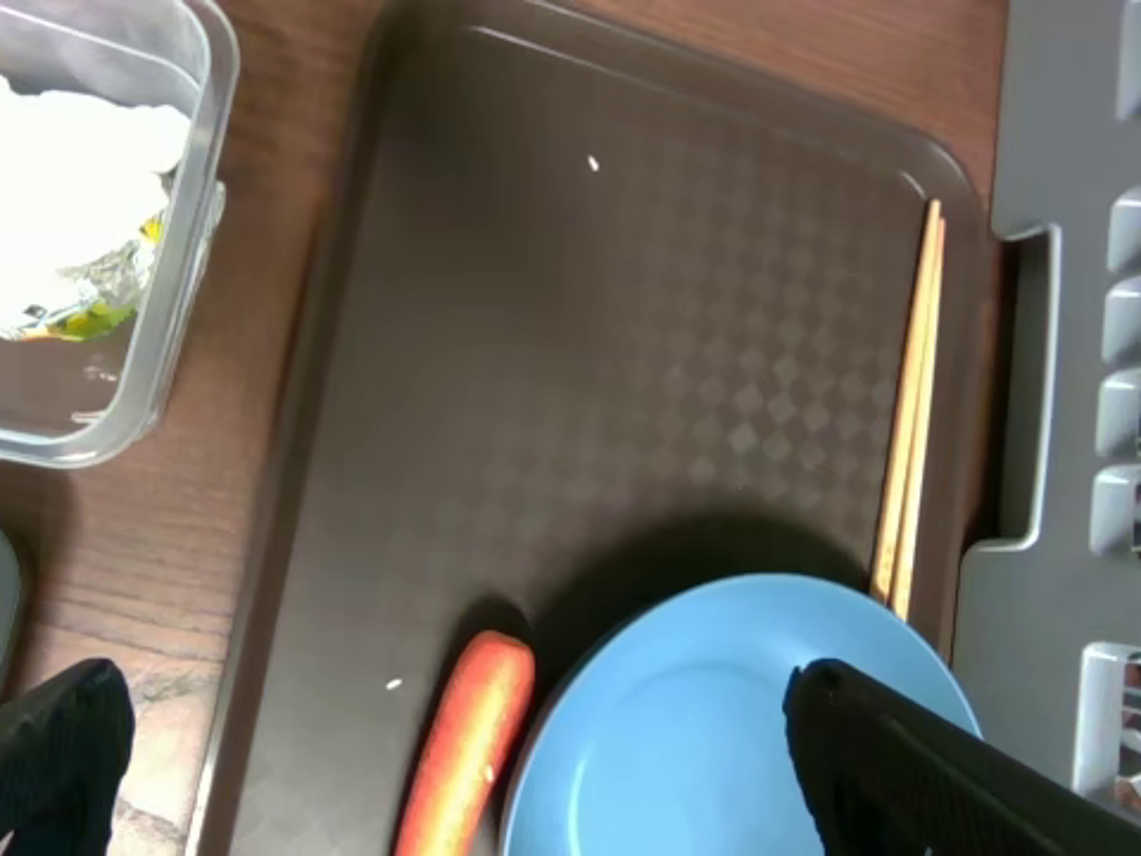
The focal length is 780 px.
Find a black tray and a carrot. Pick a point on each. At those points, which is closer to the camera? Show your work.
Black tray: pixel (588, 426), depth ≈ 32.0 cm
Carrot: pixel (488, 693), depth ≈ 27.4 cm
Compare the depths: 27.4 < 32.0
Closer to the camera: carrot
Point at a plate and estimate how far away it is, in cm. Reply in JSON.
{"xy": [657, 773], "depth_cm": 31.2}
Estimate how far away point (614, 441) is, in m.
0.32
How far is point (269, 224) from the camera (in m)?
0.30
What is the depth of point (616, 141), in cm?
33.4
